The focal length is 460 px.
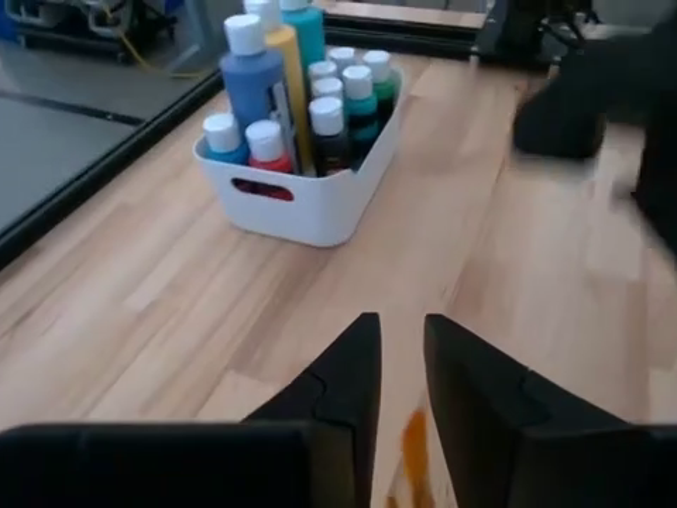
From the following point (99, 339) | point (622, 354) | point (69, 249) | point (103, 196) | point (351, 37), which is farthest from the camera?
point (351, 37)

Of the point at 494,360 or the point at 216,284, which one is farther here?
the point at 216,284

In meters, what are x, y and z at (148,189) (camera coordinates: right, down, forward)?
(-0.200, -0.068, 0.494)

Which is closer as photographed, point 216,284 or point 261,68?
point 261,68

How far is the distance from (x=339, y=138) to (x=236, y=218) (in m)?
0.119

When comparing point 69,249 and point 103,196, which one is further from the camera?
point 103,196

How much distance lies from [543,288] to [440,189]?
5.78 inches

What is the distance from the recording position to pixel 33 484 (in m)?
0.037

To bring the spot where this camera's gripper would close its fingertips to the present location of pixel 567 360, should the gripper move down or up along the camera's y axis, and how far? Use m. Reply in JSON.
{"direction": "down", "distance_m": 0.055}

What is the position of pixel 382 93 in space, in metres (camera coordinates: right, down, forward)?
(0.043, -0.155, 0.440)

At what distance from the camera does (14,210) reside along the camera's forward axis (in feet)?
6.349

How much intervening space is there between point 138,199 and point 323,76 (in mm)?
228

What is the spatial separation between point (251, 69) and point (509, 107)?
0.345 m

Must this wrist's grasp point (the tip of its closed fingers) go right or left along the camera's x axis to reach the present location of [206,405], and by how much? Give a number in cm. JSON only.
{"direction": "left", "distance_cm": 10.6}

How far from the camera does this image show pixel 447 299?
360 mm

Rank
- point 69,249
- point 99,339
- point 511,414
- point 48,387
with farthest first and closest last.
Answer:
point 69,249, point 99,339, point 48,387, point 511,414

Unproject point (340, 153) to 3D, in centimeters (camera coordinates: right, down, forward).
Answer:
(0.2, -8.7, 39.6)

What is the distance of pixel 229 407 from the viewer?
314 millimetres

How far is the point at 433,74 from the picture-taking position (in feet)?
2.061

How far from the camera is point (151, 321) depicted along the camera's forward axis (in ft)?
1.217

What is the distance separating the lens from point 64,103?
8.449ft

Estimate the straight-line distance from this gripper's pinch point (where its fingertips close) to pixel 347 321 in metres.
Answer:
0.248

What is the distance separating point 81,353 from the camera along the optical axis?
355 mm

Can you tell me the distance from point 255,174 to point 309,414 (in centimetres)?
31.9

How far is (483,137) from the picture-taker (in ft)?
1.682

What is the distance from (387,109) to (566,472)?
0.440 m

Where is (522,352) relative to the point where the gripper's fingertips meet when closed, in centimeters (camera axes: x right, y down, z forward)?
(11.7, 5.1, 21.3)
